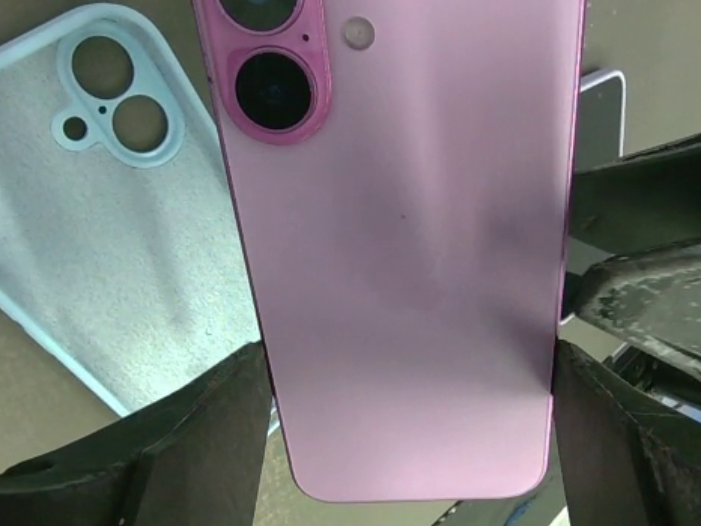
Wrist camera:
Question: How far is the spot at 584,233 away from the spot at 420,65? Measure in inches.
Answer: 2.3 in.

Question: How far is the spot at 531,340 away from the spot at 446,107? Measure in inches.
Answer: 2.3 in.

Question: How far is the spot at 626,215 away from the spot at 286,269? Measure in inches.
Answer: 3.1 in.

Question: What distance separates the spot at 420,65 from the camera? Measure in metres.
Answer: 0.107 m.

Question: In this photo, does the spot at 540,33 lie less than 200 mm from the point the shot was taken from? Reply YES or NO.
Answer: YES.

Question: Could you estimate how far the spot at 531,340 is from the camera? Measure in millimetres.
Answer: 133 mm.

